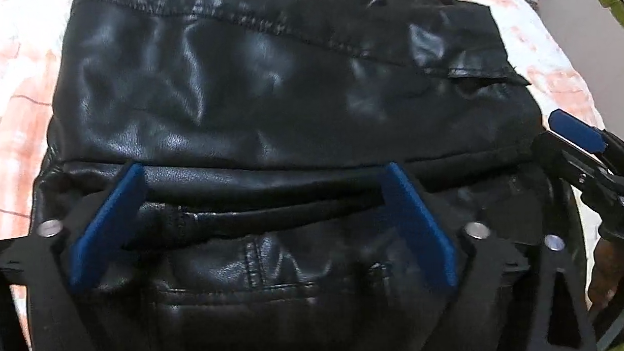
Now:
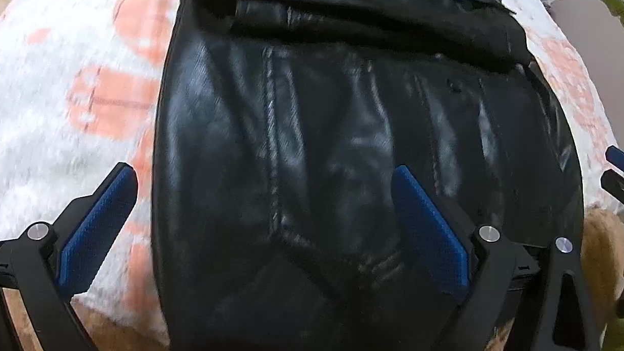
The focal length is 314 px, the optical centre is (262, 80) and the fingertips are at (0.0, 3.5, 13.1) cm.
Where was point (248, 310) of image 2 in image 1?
out of view
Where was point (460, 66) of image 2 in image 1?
[453, 197]
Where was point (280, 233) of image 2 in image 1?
out of view
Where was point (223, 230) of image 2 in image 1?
out of view
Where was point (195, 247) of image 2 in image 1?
out of view
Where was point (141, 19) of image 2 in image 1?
out of view
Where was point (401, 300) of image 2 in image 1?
out of view
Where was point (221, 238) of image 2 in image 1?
out of view
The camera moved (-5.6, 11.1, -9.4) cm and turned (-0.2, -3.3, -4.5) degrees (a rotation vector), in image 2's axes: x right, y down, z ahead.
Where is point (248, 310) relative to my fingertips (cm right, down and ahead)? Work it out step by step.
Same point in image 1: out of view, so can't triangulate
Estimated depth ≈ 12.7 cm
Right of the camera ≈ -0.7 cm
Down from the camera ≈ 11.7 cm
Offset = (right, down, depth) - fingertips = (-0.7, 11.7, 12.7) - (0.0, 3.5, 13.1) = (-0.7, 8.2, -0.4) cm
Would closing now pinch that exact spot? no
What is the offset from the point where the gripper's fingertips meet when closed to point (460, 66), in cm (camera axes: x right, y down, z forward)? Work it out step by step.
Same point in image 1: (453, 197)
Lens distortion: too large to triangulate
Estimated depth ≈ 27.0 cm
Right of the camera ≈ 19.9 cm
Down from the camera ≈ -1.5 cm
Offset = (right, down, depth) - fingertips = (19.9, -1.5, 27.0) - (0.0, 3.5, 13.1) = (19.9, -5.0, 13.9) cm
Would closing now pinch that exact spot? no
